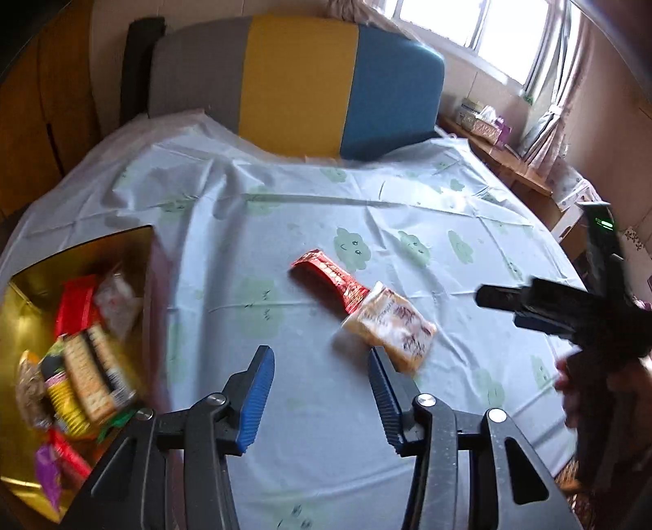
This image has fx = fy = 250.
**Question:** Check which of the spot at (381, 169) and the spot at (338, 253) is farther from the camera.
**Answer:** the spot at (381, 169)

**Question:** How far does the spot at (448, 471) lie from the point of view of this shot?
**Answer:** approximately 4.1 cm

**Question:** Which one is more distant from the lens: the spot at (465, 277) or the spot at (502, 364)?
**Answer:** the spot at (465, 277)

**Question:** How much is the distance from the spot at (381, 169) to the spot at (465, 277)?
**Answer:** approximately 52.5 cm

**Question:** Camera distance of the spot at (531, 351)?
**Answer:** approximately 24.8 cm

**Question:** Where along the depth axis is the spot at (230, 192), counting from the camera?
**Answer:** approximately 31.1 cm

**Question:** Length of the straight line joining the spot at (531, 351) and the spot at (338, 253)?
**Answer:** approximately 30.5 cm

